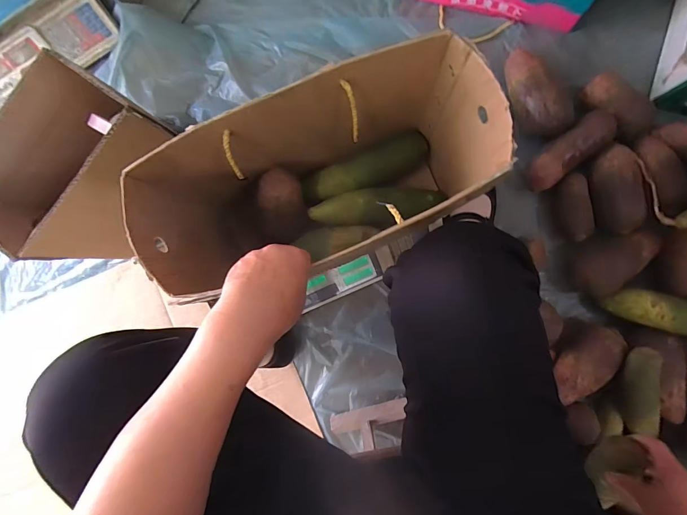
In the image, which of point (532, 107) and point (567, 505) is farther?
point (532, 107)

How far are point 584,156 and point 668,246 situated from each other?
0.697 ft

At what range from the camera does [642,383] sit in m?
0.58

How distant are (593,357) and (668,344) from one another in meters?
0.13

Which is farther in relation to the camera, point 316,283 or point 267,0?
point 267,0

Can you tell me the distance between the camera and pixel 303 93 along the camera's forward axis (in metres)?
0.36

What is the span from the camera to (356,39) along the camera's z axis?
69.5 cm

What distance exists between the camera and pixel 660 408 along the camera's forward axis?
0.59 m

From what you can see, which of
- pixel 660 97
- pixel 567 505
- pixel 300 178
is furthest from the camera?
pixel 660 97

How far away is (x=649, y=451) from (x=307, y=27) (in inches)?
36.03

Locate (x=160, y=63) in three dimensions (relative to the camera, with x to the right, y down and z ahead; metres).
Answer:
(-0.373, -0.395, 0.702)

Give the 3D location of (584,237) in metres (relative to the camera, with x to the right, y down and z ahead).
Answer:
(0.427, -0.036, 0.612)

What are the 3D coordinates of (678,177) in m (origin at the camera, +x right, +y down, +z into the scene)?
(0.574, -0.137, 0.590)

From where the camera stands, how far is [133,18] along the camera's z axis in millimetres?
682

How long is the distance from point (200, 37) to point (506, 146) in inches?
27.25

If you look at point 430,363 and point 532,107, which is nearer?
point 430,363

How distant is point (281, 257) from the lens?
11.65 inches

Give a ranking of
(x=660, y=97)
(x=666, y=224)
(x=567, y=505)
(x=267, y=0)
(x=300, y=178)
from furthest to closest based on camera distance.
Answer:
1. (x=267, y=0)
2. (x=660, y=97)
3. (x=666, y=224)
4. (x=300, y=178)
5. (x=567, y=505)

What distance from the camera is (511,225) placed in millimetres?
665

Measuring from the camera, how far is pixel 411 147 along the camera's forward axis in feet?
1.79

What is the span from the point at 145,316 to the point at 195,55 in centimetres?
56.5

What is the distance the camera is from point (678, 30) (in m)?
0.63

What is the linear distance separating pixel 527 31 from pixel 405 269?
657 millimetres
